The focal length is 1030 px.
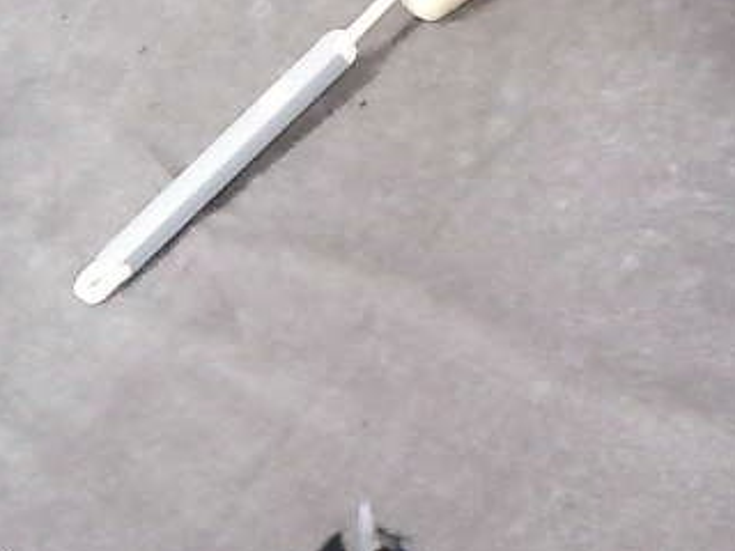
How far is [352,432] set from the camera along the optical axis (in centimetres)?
37.3

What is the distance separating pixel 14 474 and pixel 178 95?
0.662ft

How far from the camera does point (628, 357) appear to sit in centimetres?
35.3

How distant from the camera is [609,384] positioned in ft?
1.147

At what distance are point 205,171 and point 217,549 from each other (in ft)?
0.574

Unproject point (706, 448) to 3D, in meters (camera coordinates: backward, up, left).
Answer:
(-0.326, -0.055, -0.107)

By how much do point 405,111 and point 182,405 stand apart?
0.524ft

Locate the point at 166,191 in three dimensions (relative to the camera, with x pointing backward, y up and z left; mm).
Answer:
(-463, 37, 89)

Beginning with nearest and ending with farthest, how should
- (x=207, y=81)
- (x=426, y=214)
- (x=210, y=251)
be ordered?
(x=426, y=214) < (x=210, y=251) < (x=207, y=81)

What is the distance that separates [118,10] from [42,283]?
0.177 metres

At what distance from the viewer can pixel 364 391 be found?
381mm

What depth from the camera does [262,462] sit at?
37.9 cm

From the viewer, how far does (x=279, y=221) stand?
445 millimetres

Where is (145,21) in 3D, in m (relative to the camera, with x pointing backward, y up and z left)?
(-0.557, 0.133, 0.116)

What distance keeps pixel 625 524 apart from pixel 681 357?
0.062 metres

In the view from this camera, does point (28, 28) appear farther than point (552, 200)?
Yes

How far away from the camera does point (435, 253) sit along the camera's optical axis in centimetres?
40.7

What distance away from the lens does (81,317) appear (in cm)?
45.2

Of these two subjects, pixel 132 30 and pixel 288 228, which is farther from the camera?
pixel 132 30

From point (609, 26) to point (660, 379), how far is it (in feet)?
0.560

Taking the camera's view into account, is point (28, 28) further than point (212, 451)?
Yes

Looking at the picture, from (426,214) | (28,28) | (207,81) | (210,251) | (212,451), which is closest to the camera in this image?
(212,451)

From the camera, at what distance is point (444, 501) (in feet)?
1.133
